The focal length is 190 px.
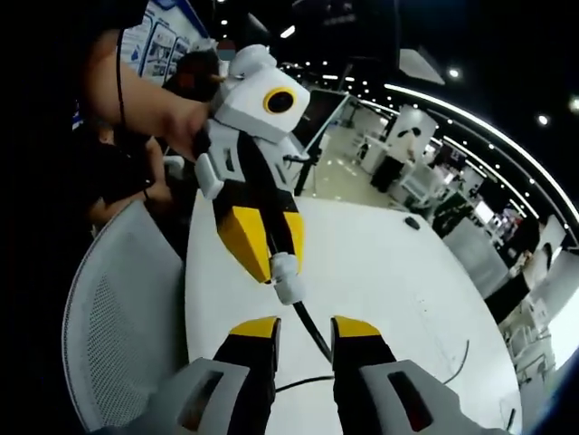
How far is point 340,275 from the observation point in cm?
45.5

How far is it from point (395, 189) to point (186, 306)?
3.78 m

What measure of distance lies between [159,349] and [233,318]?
0.15 m

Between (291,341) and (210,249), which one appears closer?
(291,341)

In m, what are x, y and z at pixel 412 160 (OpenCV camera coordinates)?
(2.107, -1.175, 2.907)

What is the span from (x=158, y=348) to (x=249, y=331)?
25.3cm

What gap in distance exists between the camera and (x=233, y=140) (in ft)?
0.47

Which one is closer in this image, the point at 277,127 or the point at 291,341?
the point at 277,127

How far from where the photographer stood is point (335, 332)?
86mm

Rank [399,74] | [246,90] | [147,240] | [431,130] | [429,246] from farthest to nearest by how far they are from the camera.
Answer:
1. [431,130]
2. [399,74]
3. [429,246]
4. [147,240]
5. [246,90]

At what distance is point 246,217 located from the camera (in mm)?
116

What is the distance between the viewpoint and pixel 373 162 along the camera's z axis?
3849 mm

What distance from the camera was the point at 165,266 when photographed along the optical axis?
27.9cm

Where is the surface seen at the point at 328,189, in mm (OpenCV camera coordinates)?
(461, -522, 2782)

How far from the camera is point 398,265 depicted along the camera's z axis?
1.866ft

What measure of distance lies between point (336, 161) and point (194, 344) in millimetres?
4244

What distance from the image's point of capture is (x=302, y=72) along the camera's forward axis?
4636 millimetres
